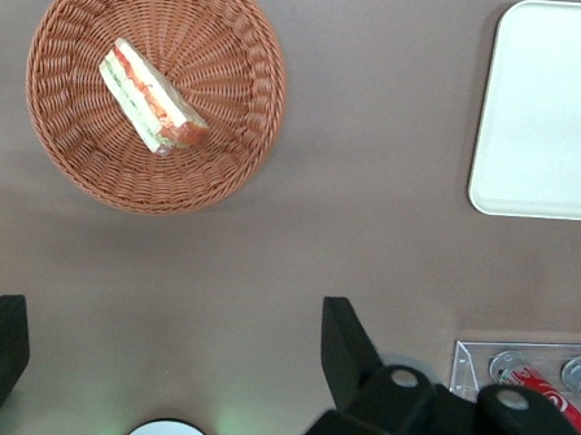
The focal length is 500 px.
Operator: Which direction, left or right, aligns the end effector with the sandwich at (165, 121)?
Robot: I'd say left.
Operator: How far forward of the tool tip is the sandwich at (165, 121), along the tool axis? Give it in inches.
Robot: The sandwich at (165, 121) is 13.7 in ahead.
